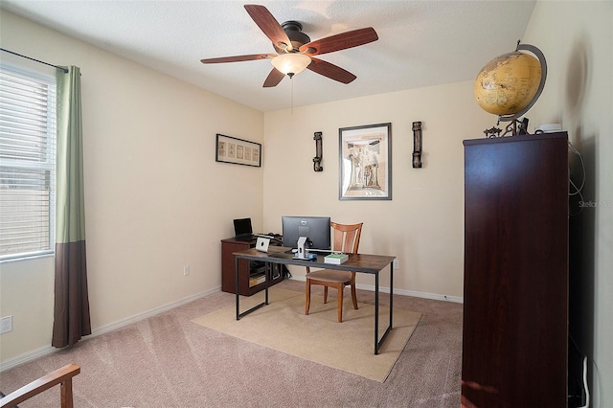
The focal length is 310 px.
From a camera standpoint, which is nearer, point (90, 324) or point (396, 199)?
point (90, 324)

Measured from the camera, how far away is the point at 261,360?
2.37 meters

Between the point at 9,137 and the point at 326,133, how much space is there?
334cm

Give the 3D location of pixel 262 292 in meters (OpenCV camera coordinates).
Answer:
(-0.57, 1.17, 4.08)

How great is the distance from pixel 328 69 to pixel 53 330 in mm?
3055

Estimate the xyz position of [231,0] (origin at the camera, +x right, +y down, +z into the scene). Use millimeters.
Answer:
(-513, -1388, 2113)

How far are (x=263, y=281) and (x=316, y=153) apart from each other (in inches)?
76.5

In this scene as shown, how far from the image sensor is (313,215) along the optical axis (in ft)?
14.9

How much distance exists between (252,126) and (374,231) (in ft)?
7.87

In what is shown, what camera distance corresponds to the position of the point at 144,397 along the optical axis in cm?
194

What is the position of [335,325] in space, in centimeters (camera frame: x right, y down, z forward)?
(28, 118, 301)

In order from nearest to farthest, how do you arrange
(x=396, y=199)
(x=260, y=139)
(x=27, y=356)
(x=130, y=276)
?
1. (x=27, y=356)
2. (x=130, y=276)
3. (x=396, y=199)
4. (x=260, y=139)

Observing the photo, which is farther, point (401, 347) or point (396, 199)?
point (396, 199)

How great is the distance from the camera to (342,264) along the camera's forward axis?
8.53ft

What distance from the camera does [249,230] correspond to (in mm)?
4496

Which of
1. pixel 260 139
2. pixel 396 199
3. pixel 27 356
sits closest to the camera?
pixel 27 356

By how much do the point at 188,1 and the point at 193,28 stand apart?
34cm

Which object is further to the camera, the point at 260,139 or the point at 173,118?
the point at 260,139

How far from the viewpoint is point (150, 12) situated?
7.44 ft

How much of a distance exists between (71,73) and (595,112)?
3435 mm

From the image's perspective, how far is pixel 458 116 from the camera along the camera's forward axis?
143 inches

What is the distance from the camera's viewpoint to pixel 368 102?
416 centimetres

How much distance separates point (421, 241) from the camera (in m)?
3.86
